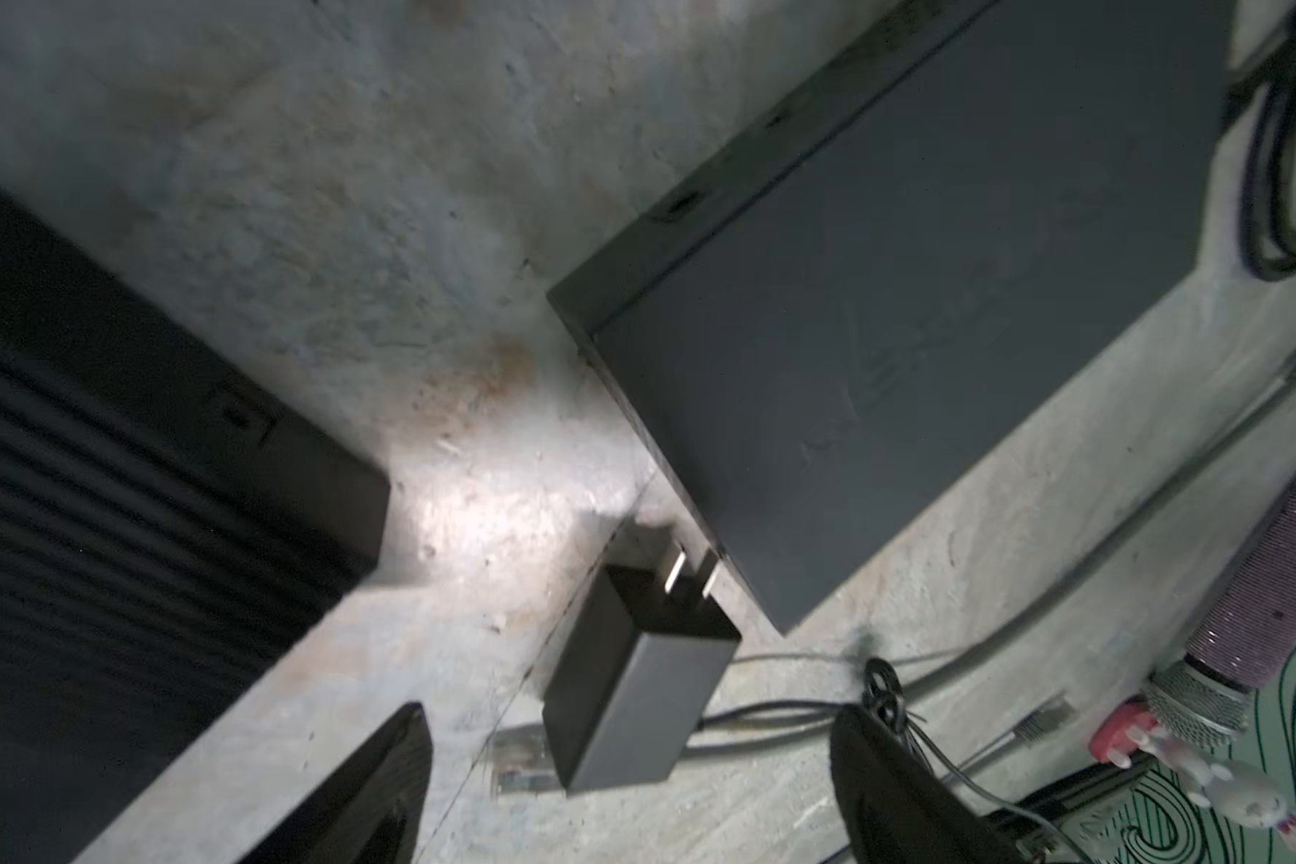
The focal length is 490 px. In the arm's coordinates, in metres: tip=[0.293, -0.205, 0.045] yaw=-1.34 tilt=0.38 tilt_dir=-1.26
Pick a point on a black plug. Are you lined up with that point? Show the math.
Black plug: at (651, 644)
Spot straight below the gripper: (564, 582)
Offset right in the image ≈ 0.014 m
Offset up in the image ≈ -0.001 m
Image right, in the arm's axes = (cos(yaw), sin(yaw)) = (cos(-1.34), sin(-1.34)) = (0.229, -0.973)
Image up, in the arm's axes = (-sin(yaw), cos(yaw)) = (0.973, 0.229)
Move = offset right × image right + offset up × image up = 0.014 × (0.229, -0.973) + (-0.001) × (0.973, 0.229) = (0.002, -0.014) m
New position = tip + move = (0.293, -0.205) + (0.002, -0.014) = (0.295, -0.219) m
Length of the move = √(0.002² + (-0.014)²) = 0.014 m
Lined up (within 0.02 m)? 0.014 < 0.02, so yes
